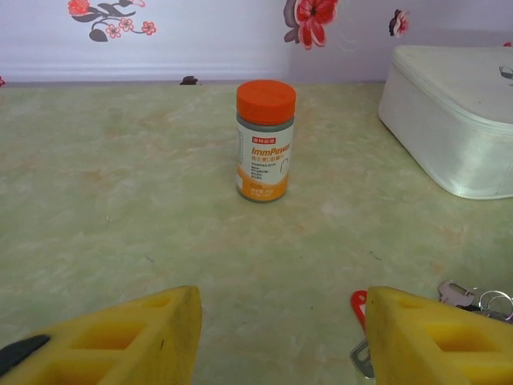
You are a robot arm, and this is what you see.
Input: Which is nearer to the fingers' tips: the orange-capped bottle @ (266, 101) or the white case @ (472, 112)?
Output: The orange-capped bottle.
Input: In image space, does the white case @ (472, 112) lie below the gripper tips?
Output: No.
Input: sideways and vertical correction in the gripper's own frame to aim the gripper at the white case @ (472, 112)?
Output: 18.4 cm right, 3.7 cm down.
